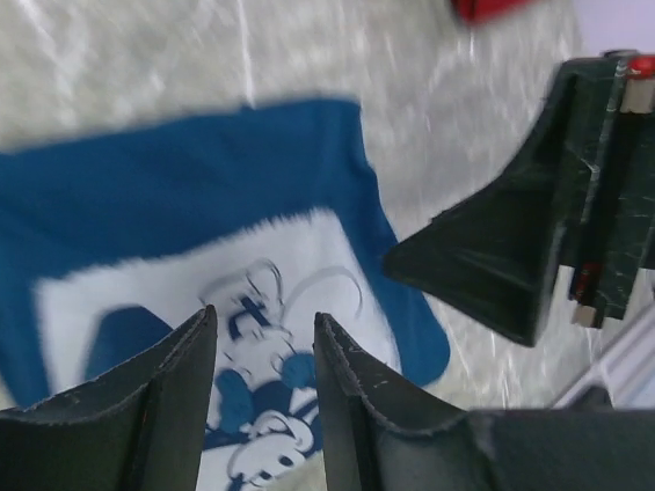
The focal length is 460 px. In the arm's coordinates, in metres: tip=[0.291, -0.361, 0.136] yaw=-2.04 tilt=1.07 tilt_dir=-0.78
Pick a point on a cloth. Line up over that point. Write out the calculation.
Cloth: pixel (87, 246)
Going straight down, the gripper lands at: (165, 316)
Gap right in the picture: about -0.046 m
Gap up in the picture: about 0.033 m
Picture right, in the arm's axes = (cos(yaw), sin(yaw)) = (cos(-2.04), sin(-2.04)) = (-0.452, -0.892)
Picture up, in the arm's axes = (-sin(yaw), cos(yaw)) = (0.892, -0.452)
Move = gap right * picture right + gap up * picture up = -0.046 * (-0.452, -0.892) + 0.033 * (0.892, -0.452) = (0.050, 0.026) m
Target = tip + move = (0.291, -0.361) + (0.050, 0.026) = (0.341, -0.335) m
Length of the move = sqrt(0.050^2 + 0.026^2) = 0.056 m
Lined up before moving (within 0.02 m)? 0.056 >= 0.02, so no
